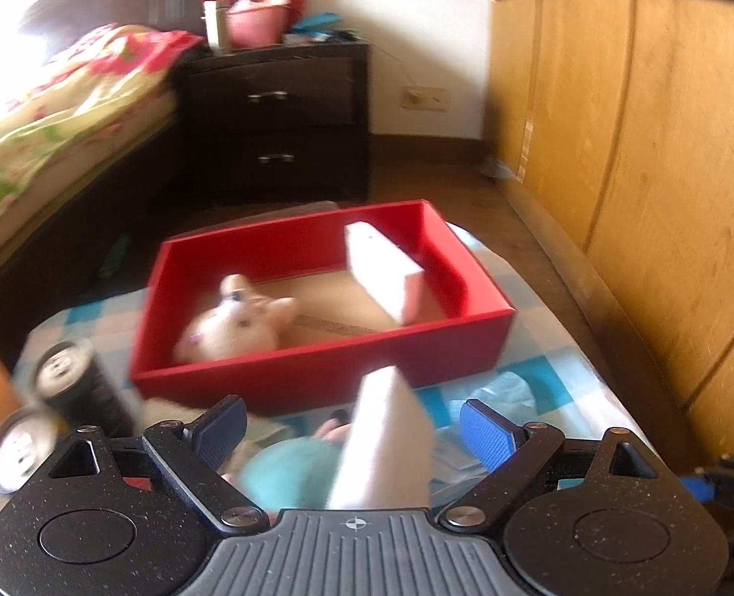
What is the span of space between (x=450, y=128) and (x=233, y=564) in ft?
4.910

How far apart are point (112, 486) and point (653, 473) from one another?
121mm

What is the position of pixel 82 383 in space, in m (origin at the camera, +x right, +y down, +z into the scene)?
(-0.178, 0.052, 0.186)

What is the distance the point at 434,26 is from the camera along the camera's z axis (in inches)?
42.47

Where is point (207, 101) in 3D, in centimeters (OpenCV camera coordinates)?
(-43.5, -55.1, 88.7)

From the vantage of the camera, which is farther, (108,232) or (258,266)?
(108,232)

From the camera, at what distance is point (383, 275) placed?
13.55 inches

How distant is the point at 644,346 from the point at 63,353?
0.749m

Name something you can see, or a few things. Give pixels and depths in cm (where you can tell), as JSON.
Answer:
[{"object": "teal-and-pink plush doll", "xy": [290, 474], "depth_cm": 15.6}, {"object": "red box", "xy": [464, 349], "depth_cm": 27.8}, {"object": "white foam block", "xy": [382, 278], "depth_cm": 34.8}, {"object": "bed", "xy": [51, 125]}, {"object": "white plush mouse", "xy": [234, 324], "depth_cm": 28.4}, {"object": "dark nightstand", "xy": [280, 125], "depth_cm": 94.9}]

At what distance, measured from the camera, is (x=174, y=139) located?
891 millimetres

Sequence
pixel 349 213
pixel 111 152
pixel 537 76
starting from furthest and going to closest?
pixel 537 76 > pixel 111 152 > pixel 349 213

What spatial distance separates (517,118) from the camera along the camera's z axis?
3.255ft

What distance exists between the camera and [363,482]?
0.391 ft

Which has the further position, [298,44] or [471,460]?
[298,44]

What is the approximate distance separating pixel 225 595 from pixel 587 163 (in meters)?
0.854

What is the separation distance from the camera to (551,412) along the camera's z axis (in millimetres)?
272

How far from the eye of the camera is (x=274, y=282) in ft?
1.294

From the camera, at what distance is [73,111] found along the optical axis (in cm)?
58.3
